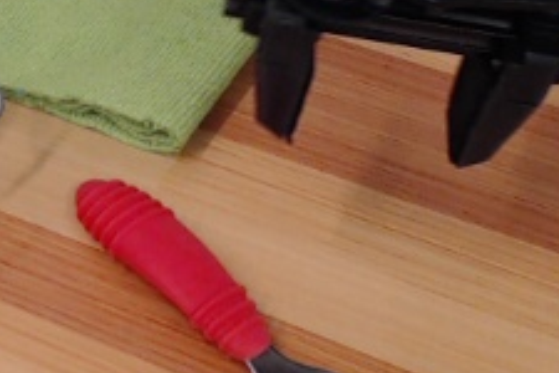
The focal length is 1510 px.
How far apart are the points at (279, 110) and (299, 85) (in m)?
0.013
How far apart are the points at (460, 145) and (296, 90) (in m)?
0.056
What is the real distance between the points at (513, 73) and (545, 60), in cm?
0.9
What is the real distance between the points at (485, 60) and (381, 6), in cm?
4.2
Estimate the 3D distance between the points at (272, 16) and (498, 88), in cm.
6.5
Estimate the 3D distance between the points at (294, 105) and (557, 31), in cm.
7.3
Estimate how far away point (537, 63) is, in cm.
39.4
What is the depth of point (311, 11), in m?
0.389
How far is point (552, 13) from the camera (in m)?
0.397
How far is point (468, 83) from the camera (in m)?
0.437
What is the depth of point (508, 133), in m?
0.418
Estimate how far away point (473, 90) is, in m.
0.430
